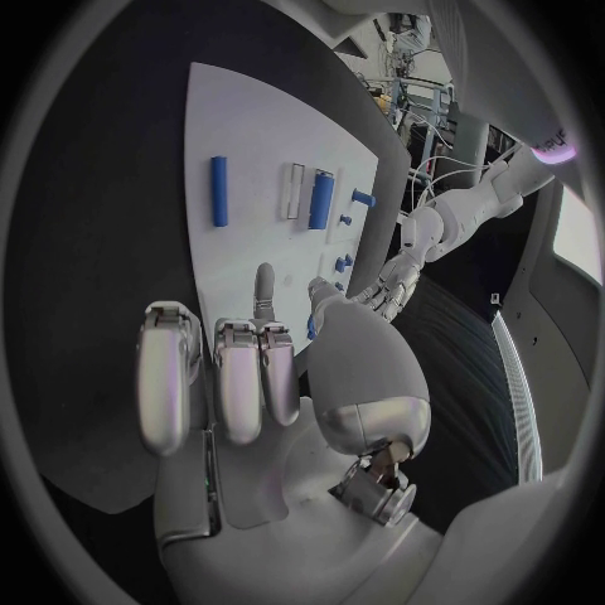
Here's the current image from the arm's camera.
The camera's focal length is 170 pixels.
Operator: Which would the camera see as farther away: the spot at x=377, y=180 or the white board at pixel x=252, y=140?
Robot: the spot at x=377, y=180
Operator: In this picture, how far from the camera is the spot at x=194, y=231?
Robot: approximately 13.5 cm
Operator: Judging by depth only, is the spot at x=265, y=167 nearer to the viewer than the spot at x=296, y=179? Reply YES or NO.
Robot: YES
